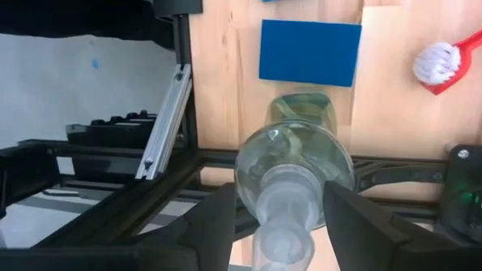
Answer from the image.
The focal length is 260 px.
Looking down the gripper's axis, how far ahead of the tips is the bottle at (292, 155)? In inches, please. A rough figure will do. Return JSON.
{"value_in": 1}

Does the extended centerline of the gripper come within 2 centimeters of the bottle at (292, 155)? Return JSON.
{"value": true}

